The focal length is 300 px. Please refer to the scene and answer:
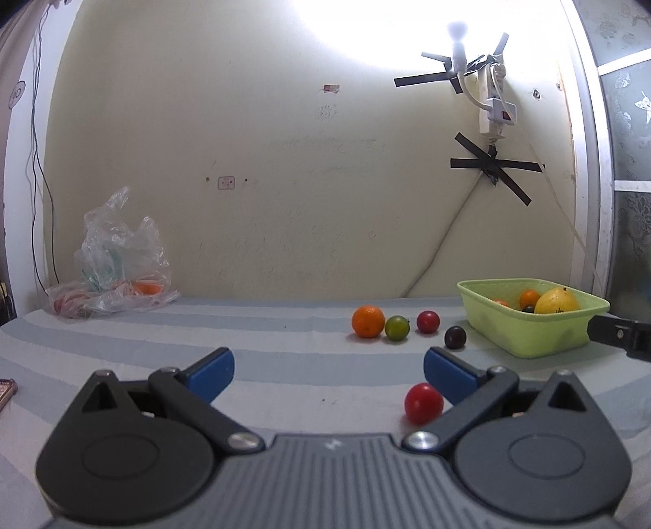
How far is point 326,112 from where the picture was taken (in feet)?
1.556

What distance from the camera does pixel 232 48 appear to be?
17.26 inches

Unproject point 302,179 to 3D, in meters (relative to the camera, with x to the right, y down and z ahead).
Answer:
(-0.054, -0.176, 0.502)

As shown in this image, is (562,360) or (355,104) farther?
(355,104)

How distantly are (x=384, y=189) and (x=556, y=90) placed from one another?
512 millimetres

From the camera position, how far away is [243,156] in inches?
19.35

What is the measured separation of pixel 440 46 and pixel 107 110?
2.365 feet

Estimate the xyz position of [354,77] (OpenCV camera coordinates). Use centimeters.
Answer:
(3.7, -37.0, 45.8)

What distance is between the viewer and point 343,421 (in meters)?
0.197

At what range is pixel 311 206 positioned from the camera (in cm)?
51.3

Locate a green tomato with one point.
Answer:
[397,328]

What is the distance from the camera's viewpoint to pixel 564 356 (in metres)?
0.251

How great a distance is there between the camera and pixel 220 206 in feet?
1.675

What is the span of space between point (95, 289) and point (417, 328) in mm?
541

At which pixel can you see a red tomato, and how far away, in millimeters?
(423, 403), 183 millimeters

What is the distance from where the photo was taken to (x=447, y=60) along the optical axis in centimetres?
43.8

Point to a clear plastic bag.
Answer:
(118, 261)

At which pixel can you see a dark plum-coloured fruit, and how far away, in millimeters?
(455, 337), 300 millimeters

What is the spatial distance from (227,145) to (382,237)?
32.7cm

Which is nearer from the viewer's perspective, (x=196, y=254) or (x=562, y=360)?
(x=562, y=360)
